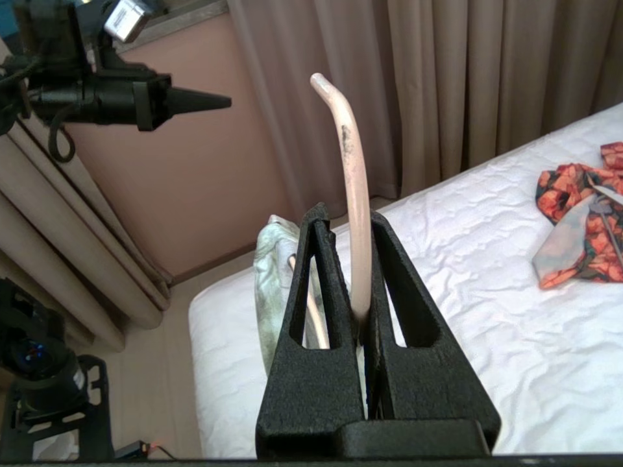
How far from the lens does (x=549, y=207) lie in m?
1.036

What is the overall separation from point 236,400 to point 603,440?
67.6 cm

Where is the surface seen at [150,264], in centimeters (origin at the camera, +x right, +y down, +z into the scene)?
(-75.3, 14.5, 195.0)

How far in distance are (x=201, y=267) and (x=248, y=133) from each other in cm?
71.8

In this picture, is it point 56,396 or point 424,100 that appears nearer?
point 56,396

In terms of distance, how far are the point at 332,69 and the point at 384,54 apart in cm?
25.2

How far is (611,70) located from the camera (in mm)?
1865

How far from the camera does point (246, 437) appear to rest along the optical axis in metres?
0.813

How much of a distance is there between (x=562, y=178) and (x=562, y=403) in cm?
57.0

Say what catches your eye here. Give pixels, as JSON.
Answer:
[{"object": "shirt", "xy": [272, 272]}]

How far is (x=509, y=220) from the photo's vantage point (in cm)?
106.6

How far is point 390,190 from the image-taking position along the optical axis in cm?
214.6

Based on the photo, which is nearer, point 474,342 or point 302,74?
point 474,342

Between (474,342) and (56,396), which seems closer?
(56,396)

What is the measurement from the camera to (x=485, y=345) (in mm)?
848

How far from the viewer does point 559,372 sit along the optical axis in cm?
77.7

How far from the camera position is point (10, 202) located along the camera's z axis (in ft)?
4.925

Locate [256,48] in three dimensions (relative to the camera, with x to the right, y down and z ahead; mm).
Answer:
(-213, -710, 1593)
